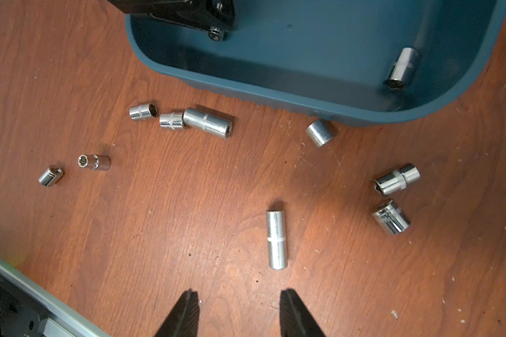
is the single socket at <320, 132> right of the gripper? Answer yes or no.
Yes
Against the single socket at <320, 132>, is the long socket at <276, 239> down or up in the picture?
Down
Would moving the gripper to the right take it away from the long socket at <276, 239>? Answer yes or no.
No
